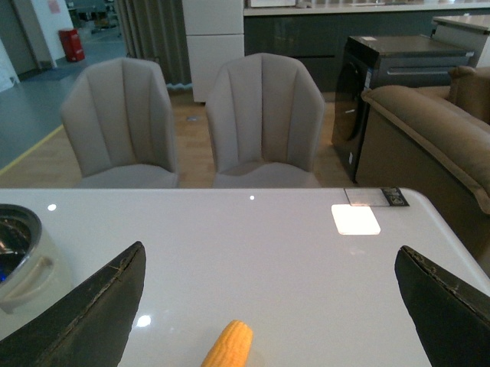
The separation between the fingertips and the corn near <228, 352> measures 32.0 cm.
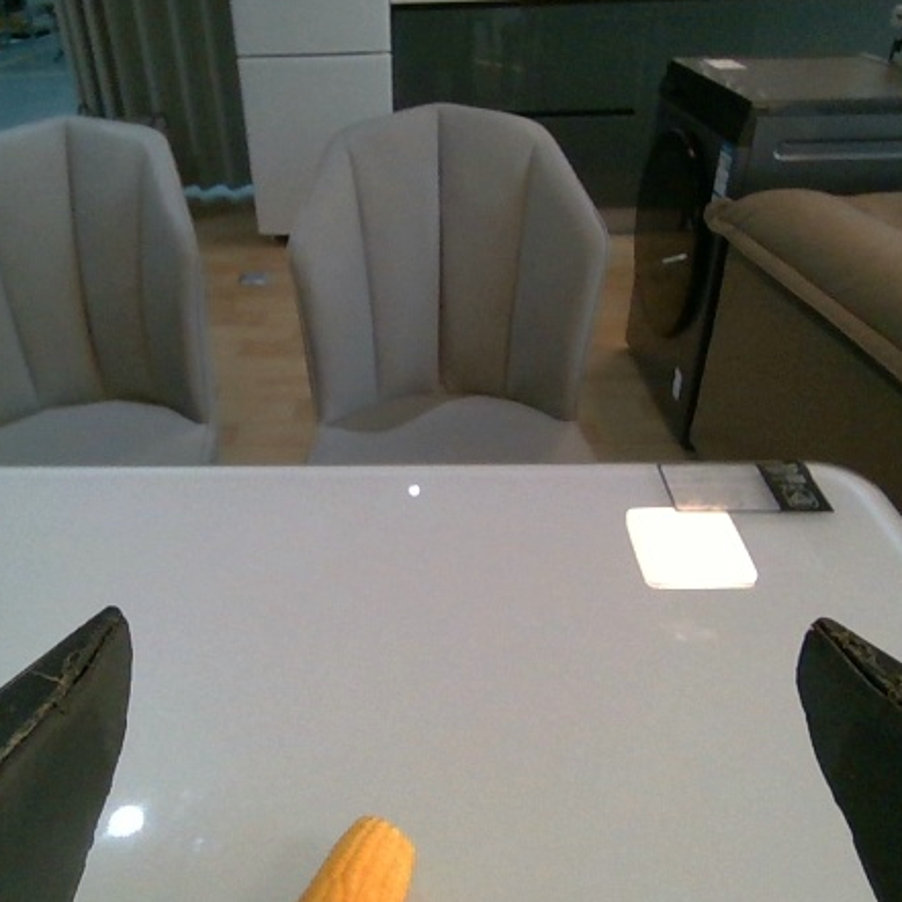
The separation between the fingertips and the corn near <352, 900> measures 32.3 cm.
